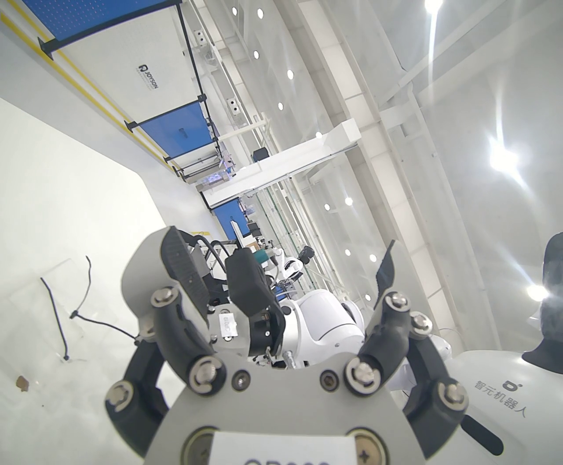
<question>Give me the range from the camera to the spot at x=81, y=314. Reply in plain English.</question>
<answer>Looking through the camera, the spot at x=81, y=314 is about 25.0 cm away.</answer>
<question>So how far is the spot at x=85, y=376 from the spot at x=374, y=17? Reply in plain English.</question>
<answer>The actual distance between the spot at x=85, y=376 and the spot at x=374, y=17 is close to 560.0 cm.</answer>
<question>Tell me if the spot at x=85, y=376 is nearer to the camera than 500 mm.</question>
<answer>Yes.</answer>
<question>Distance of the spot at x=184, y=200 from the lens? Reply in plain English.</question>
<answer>The spot at x=184, y=200 lies at roughly 383.9 cm from the camera.</answer>
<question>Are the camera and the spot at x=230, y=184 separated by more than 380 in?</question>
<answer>No.</answer>
